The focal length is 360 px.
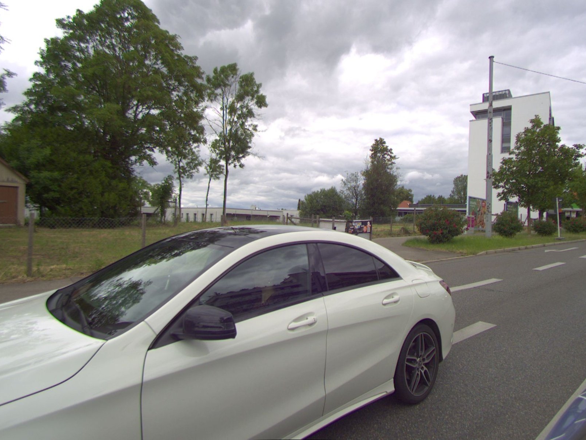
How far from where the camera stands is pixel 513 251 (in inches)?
652

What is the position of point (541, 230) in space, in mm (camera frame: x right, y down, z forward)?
(19782, 791, 28601)

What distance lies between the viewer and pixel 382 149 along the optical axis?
63.5 meters

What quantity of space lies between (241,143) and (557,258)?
23.9 metres

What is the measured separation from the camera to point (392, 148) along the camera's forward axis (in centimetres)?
6353

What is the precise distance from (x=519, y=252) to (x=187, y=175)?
107ft

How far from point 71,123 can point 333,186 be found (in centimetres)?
4103

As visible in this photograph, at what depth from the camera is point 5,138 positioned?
2081cm

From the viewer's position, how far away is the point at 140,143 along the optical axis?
2732 cm

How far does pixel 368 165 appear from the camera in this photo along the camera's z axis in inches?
2417

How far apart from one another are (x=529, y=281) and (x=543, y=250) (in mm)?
10701

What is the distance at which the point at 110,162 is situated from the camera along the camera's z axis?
85.4 feet

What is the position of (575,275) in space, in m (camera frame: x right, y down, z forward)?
(7.57, 1.43, 9.63)

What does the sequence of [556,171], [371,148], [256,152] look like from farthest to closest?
[371,148]
[256,152]
[556,171]

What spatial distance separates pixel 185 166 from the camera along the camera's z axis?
38.3 meters

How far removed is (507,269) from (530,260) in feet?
10.4

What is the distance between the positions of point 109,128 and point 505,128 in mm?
73212

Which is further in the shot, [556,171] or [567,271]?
[556,171]

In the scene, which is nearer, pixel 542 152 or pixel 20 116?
pixel 20 116

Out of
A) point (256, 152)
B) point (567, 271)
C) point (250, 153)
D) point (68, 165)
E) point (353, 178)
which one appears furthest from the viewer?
point (353, 178)

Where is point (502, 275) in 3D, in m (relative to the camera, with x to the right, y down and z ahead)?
(5.51, 1.41, 9.49)

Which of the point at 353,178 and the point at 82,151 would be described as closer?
the point at 82,151

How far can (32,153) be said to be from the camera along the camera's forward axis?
19.7 metres
